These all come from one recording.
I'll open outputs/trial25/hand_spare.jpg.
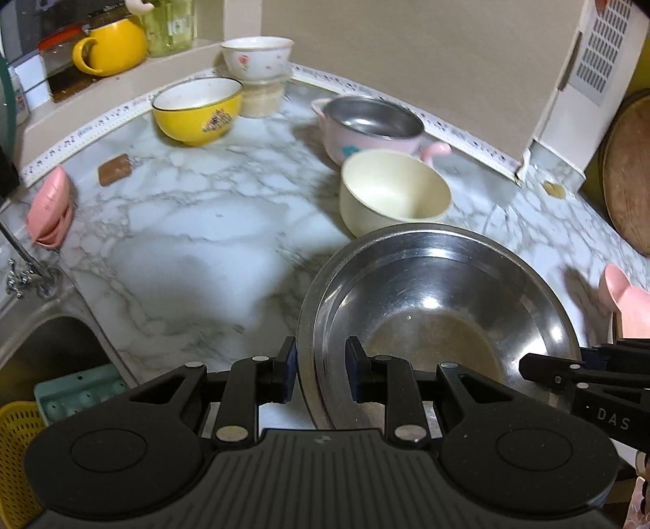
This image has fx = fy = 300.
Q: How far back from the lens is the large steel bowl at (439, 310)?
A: 19.9cm
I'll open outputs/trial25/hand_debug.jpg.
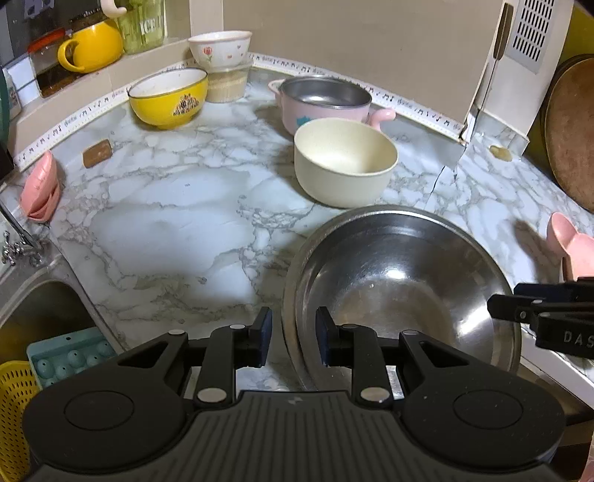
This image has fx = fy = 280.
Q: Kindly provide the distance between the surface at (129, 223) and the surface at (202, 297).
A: 13.4cm
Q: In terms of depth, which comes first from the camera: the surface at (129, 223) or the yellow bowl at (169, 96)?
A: the surface at (129, 223)
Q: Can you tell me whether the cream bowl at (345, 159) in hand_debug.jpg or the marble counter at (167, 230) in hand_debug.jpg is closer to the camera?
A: the marble counter
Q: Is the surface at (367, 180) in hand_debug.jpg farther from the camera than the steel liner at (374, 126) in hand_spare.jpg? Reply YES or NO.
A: NO
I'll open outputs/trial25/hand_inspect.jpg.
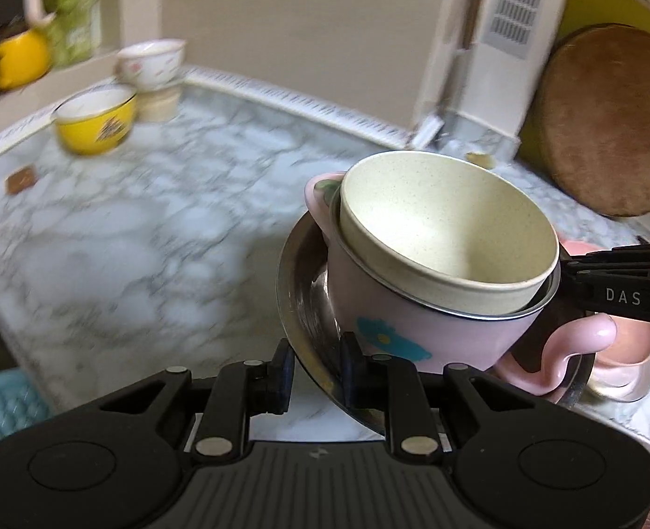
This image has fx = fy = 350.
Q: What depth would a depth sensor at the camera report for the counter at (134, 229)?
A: 33.6cm
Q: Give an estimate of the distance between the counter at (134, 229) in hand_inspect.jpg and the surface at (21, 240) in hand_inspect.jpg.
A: 15.7cm
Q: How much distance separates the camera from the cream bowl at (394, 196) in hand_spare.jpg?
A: 34.5cm
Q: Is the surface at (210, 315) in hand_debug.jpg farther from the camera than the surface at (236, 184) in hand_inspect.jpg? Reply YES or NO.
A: NO
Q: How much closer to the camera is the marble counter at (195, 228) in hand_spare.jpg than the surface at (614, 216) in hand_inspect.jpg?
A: 23.5cm
